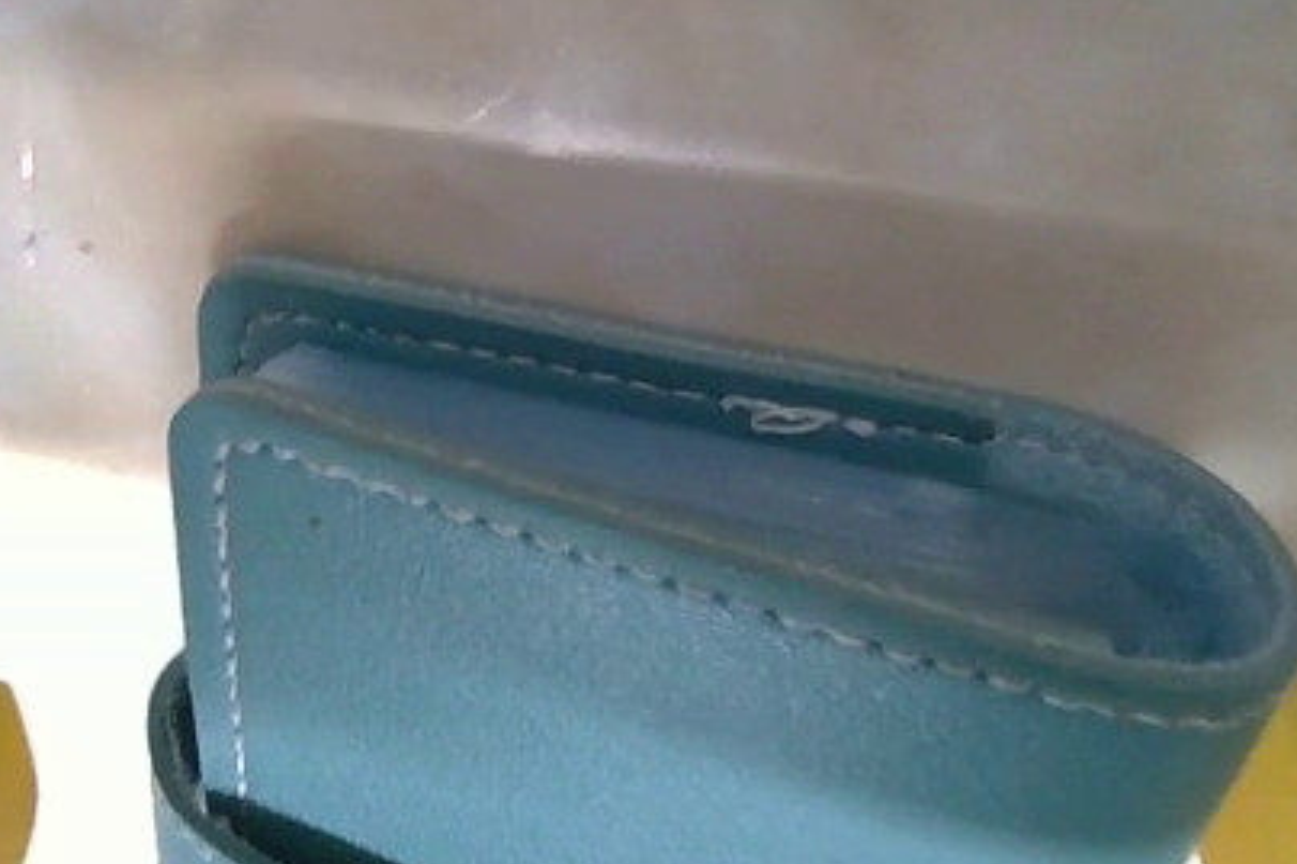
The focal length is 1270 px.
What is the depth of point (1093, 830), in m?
0.073
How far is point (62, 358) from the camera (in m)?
0.103
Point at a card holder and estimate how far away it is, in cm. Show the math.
Location: (637, 672)
Edges: (187, 633), (1270, 703)
Apparent span = √((1270 - 187)² + (703 - 633)²) = 1085 px
Real span ≈ 7.0 cm
Distance from the camera = focal length · real span / apparent span = 1270 · 7.0 / 1085 = 8.2 cm
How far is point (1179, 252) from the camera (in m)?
0.082
